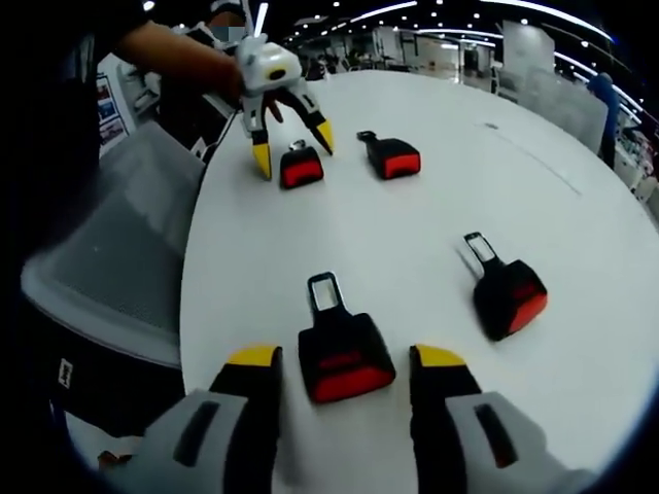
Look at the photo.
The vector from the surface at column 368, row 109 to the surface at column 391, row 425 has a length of 56.6 cm.
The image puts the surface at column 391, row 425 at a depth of 9.6 cm.
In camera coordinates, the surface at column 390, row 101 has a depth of 48.1 cm.
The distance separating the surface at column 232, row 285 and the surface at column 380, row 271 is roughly 12.9 cm.
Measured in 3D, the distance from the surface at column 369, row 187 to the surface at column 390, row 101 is 44.0 cm.
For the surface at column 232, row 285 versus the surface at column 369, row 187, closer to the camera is the surface at column 232, row 285.
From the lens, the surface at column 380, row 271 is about 16.5 cm away.
